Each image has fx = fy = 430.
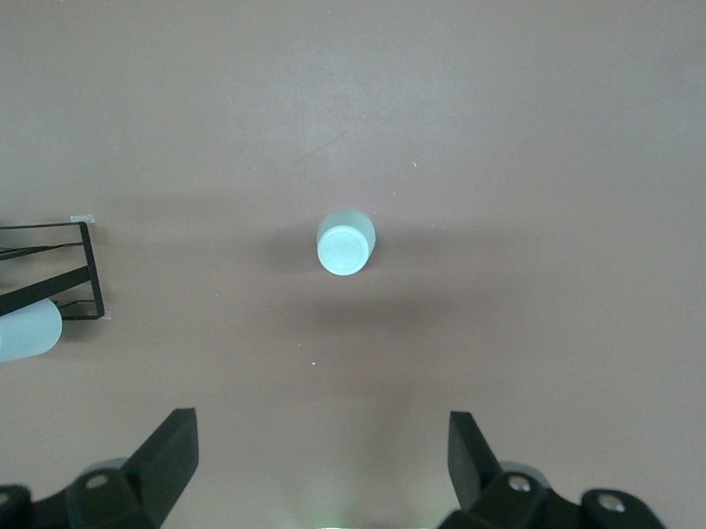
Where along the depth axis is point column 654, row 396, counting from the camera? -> around 23 inches
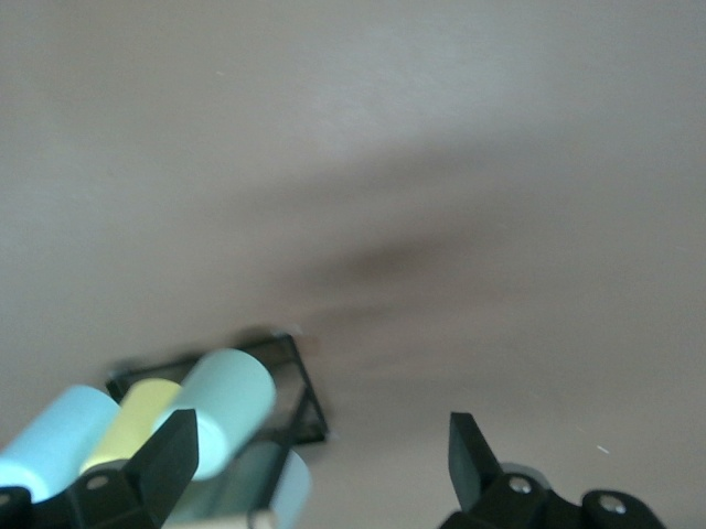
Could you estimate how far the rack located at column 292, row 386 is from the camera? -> around 18 inches
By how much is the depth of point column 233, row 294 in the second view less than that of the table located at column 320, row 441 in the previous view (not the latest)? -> 7 inches
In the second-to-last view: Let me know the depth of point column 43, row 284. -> around 19 inches
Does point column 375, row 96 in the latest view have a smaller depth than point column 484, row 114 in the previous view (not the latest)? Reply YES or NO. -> YES
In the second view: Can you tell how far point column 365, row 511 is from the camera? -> around 20 inches
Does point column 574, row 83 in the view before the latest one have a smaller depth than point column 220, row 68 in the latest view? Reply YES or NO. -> NO
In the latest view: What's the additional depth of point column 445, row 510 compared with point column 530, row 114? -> around 6 inches
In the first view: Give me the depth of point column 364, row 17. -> around 19 inches
